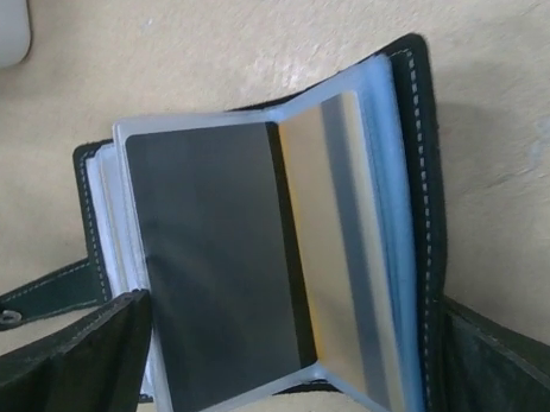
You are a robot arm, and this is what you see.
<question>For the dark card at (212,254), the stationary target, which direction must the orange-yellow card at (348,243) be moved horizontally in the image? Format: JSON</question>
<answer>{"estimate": "left"}</answer>
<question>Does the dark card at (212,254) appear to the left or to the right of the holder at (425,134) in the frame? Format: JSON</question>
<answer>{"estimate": "left"}</answer>
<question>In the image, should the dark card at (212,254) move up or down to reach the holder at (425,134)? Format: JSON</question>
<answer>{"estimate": "up"}</answer>
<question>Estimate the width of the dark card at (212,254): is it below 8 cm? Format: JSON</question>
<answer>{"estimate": true}</answer>
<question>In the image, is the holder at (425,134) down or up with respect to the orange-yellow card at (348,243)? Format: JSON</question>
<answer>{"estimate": "up"}</answer>
